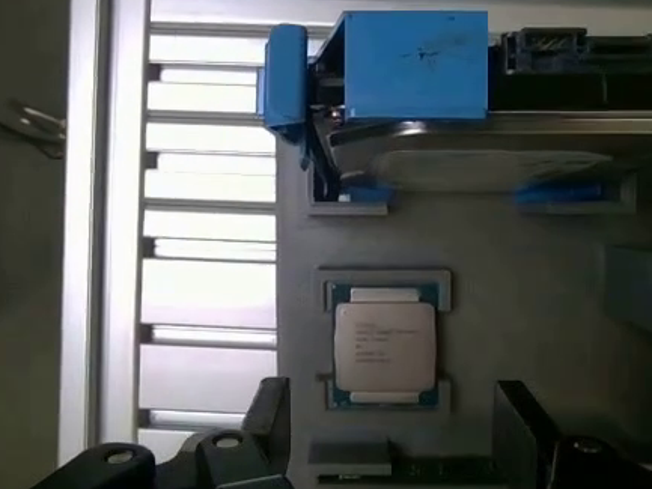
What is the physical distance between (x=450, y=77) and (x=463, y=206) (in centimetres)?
15.7

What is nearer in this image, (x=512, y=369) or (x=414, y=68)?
(x=414, y=68)

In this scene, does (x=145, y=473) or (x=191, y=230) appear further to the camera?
(x=191, y=230)

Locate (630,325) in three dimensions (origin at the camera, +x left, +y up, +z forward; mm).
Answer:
(-132, -35, 254)

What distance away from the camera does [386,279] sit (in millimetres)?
251

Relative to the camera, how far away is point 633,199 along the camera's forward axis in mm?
215

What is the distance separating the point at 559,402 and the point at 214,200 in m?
0.178

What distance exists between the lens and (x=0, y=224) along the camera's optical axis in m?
1.099

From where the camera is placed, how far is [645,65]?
10.8cm

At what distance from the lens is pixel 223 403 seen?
27.5 cm

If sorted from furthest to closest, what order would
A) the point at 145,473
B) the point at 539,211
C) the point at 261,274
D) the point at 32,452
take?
the point at 32,452 → the point at 261,274 → the point at 539,211 → the point at 145,473

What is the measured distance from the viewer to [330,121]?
0.116 m

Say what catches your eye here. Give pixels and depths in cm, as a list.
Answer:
- cpu (384, 349): 24.8 cm
- grey fixture (494, 282): 25.7 cm

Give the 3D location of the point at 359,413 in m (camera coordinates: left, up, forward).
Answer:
(-0.015, -0.073, 0.260)

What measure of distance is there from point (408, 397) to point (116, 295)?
0.458ft

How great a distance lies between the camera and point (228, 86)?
0.267 meters

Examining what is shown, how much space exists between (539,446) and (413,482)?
0.151m

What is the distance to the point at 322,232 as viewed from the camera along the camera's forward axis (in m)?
0.260
